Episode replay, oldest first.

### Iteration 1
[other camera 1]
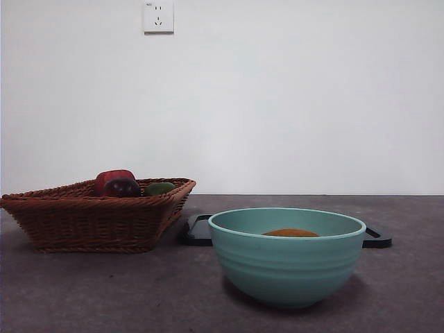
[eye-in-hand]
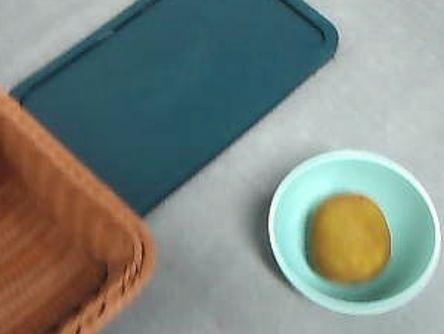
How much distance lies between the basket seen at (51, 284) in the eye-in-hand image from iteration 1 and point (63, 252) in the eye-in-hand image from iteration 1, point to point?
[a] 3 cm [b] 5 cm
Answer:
[a]

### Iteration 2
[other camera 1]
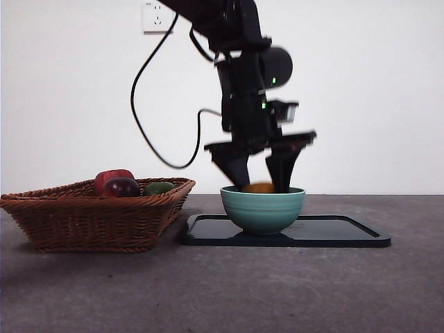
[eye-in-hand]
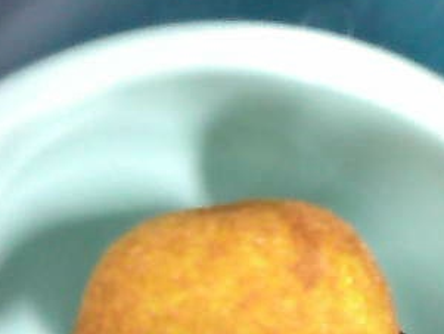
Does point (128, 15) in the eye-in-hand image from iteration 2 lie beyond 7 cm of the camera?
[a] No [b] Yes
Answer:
[b]

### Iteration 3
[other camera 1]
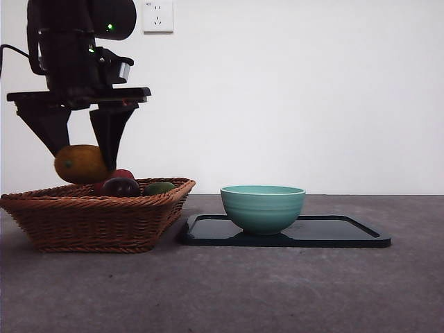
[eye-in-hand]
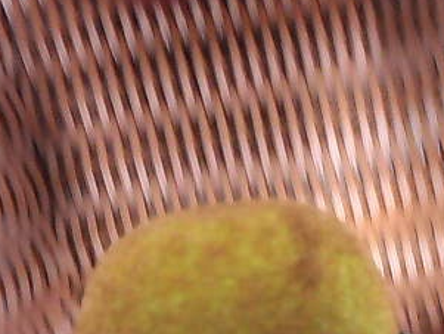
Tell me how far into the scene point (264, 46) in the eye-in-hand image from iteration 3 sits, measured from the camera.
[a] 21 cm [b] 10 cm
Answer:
[a]
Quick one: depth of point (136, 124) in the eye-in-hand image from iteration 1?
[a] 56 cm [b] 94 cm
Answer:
[a]
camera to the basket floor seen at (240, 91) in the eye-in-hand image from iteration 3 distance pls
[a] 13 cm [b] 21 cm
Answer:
[b]
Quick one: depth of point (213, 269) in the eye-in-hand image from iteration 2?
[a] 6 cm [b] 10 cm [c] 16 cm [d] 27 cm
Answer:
[b]
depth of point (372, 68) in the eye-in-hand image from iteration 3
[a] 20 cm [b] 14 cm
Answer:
[a]
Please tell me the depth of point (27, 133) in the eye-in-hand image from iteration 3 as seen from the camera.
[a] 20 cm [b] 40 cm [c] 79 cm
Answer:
[a]
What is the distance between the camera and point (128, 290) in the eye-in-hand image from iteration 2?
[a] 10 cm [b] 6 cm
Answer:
[a]
